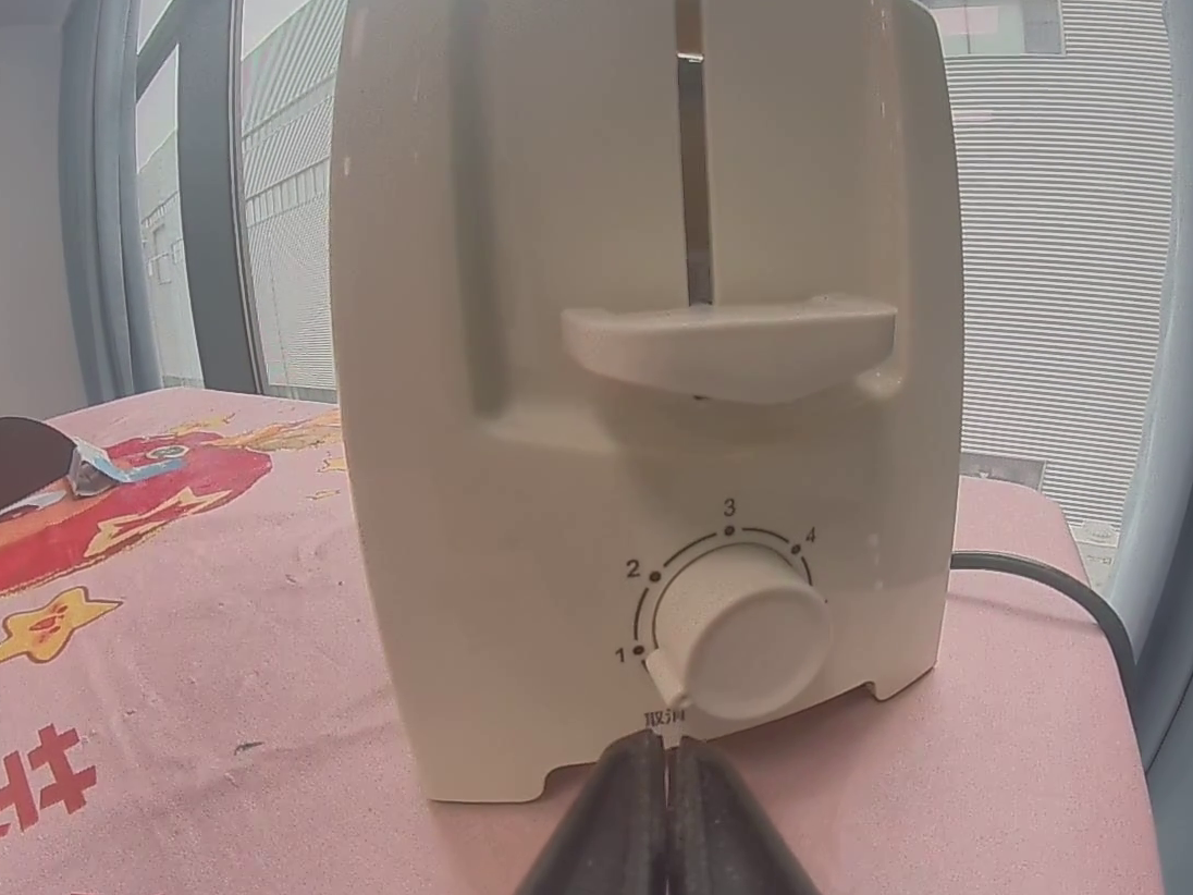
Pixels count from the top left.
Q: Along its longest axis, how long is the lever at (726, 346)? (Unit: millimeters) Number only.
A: 45
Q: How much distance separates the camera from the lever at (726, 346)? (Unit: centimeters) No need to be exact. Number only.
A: 7
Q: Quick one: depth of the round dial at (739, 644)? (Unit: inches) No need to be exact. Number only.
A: 4
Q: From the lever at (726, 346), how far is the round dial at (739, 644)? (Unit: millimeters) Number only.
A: 49
